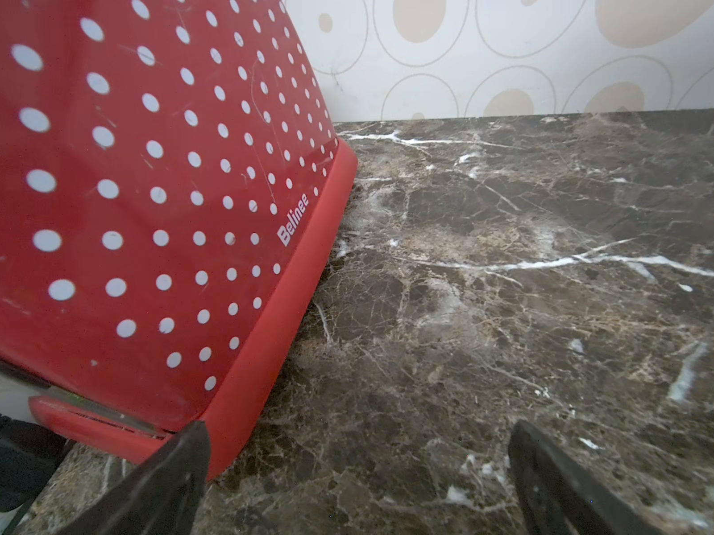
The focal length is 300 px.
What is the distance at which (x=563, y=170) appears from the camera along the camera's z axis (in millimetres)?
270

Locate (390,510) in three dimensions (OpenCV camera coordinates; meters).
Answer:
(0.016, 0.108, 0.142)

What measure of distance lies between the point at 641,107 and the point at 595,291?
29.1 centimetres

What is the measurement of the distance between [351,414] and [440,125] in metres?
0.32

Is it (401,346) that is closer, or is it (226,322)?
(226,322)

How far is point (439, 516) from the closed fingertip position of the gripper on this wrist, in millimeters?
81

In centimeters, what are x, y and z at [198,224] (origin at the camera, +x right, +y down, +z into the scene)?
(-7.2, -1.8, 13.7)

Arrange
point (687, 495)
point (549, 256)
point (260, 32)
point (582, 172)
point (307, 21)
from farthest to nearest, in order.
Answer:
point (307, 21), point (582, 172), point (549, 256), point (260, 32), point (687, 495)

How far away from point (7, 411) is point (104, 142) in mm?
186

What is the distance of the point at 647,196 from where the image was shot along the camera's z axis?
0.771 feet

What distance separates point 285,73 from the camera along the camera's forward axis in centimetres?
20.0

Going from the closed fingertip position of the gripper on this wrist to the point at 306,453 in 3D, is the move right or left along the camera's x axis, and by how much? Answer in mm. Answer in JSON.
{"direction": "left", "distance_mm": 28}

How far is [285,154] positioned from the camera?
0.19 meters

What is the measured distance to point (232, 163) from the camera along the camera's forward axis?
0.505 feet

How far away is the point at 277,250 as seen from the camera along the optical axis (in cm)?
18.4

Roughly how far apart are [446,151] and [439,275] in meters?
0.16

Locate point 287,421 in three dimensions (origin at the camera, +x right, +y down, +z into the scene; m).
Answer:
(-0.041, 0.085, 0.176)

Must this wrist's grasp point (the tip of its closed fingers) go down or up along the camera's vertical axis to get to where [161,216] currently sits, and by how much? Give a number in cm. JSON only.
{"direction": "up", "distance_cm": 7.0}

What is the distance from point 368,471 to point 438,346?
77 millimetres

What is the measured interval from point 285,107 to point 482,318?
0.18 metres

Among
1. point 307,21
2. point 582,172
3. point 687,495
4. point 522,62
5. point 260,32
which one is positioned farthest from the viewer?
point 307,21

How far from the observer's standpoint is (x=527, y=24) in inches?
12.49

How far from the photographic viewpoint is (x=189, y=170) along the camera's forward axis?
0.13m

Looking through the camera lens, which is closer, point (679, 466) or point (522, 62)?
point (679, 466)

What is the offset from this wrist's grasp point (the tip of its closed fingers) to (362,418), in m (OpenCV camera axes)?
(0.002, 0.030, 0.074)

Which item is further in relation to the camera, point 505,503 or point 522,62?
point 522,62

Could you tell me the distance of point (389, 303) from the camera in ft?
0.70
